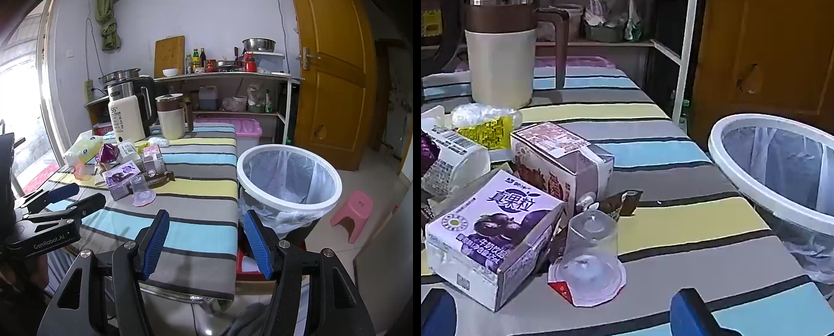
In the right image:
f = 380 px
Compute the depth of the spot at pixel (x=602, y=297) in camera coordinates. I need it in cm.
20.8cm.

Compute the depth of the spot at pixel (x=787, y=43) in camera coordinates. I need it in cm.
134.4cm.

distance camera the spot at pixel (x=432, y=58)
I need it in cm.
38.5cm.

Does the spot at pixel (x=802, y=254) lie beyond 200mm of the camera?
Yes.

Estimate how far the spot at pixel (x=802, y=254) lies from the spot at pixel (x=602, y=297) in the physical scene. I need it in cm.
20.5cm.

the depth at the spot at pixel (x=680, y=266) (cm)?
24.0cm.

